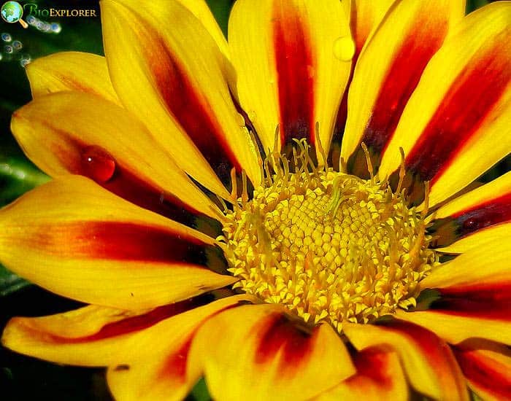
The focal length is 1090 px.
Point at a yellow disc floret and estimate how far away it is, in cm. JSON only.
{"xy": [327, 244], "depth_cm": 12.9}
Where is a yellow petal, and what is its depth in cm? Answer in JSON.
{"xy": [104, 152], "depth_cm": 12.3}
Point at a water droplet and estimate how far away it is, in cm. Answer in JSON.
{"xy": [98, 164], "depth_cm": 12.2}
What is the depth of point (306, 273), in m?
0.127
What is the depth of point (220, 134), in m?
0.134
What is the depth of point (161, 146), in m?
0.128
